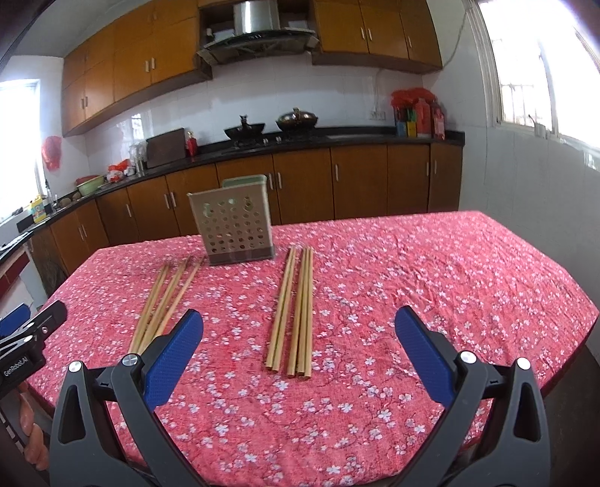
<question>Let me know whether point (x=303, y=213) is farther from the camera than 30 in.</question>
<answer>Yes.</answer>
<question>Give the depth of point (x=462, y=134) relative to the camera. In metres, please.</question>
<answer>Depth: 1.428 m.</answer>
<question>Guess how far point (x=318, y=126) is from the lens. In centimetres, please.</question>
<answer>It's 189.1 cm away.</answer>
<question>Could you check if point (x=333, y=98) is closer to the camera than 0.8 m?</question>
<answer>No.</answer>
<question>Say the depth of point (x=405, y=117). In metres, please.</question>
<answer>That's 1.757 m.</answer>
